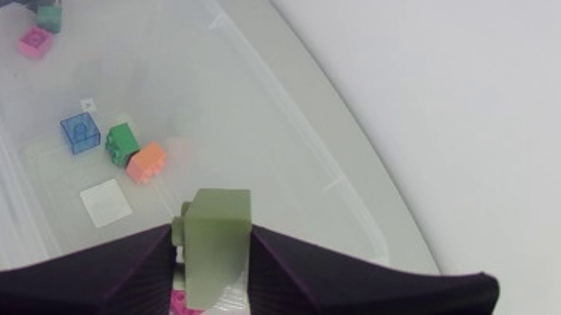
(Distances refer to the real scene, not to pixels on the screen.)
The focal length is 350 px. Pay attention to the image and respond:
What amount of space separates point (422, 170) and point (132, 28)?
44.4cm

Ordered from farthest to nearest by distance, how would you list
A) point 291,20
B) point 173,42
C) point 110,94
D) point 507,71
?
point 291,20 > point 507,71 > point 110,94 > point 173,42

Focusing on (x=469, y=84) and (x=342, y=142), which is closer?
(x=469, y=84)

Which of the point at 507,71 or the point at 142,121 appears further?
the point at 507,71

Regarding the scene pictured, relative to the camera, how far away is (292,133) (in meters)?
0.233

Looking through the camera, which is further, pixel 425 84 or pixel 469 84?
pixel 425 84

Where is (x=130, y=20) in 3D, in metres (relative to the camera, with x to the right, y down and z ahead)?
(-0.123, -0.116, 0.261)

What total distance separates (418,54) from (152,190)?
39.4 centimetres

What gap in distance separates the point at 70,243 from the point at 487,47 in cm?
52.2

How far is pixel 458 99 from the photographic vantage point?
43.9 centimetres

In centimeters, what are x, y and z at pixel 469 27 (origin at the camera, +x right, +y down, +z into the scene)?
(25.5, -16.3, 39.2)

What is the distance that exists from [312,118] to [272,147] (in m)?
0.273

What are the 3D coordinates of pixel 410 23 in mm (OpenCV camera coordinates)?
(192, -184, 453)

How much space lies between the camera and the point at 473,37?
1.289ft

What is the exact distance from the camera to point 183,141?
311 mm

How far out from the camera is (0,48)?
0.184 m

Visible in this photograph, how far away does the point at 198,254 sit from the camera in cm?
9.9

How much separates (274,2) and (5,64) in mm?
509

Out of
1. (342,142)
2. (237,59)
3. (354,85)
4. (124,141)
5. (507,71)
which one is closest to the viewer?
(237,59)

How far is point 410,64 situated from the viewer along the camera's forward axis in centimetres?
47.5

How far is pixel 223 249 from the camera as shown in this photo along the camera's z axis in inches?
3.92

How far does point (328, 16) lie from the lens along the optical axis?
1.790ft

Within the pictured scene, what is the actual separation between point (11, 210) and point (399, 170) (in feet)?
1.716
